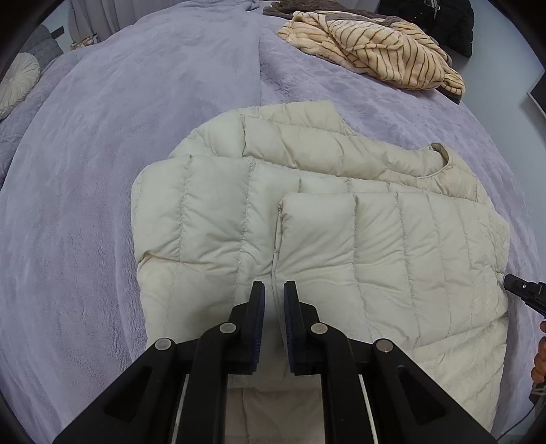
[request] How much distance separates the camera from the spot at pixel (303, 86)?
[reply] 23.7 centimeters
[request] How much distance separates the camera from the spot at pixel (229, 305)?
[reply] 12.2 centimeters
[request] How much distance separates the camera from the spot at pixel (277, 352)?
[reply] 11.9 centimeters
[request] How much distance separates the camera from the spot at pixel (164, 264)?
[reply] 12.3 centimeters
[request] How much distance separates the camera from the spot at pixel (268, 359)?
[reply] 11.7 centimeters
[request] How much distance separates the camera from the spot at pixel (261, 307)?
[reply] 10.0 centimeters
